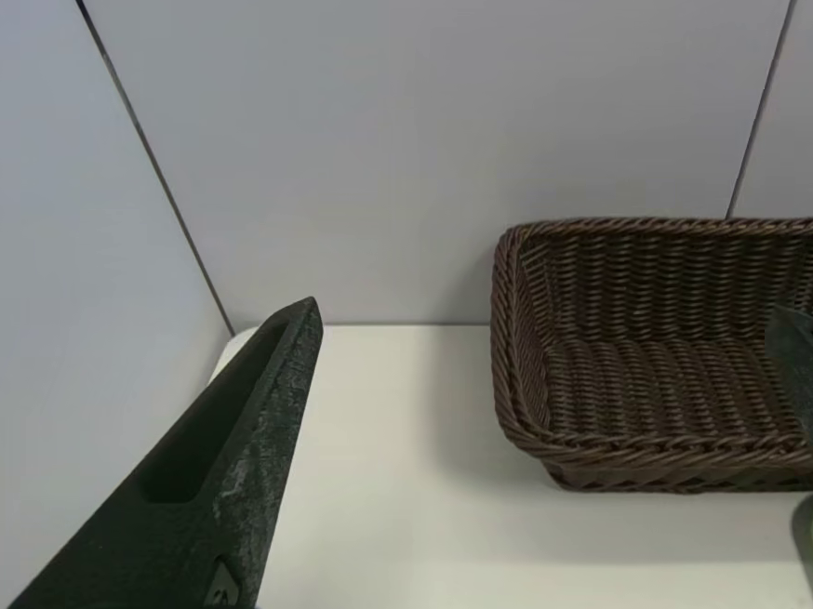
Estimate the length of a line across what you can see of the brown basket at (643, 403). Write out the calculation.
Real span ~ 18.7 cm
Edge pixels: (768, 221), (771, 489)
Span in the image = sqrt((771 - 768)**2 + (489 - 221)**2) = 268 px
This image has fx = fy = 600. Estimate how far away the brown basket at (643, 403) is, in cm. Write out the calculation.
Distance = focal length * real span / span in the image = 600 * 18.7 / 268 = 41.9 cm
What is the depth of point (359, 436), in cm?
43.6
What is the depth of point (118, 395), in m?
0.374
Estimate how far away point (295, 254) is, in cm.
46.6
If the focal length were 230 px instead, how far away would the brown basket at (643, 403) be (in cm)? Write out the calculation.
Distance = focal length * real span / span in the image = 230 * 18.7 / 268 = 16.0 cm
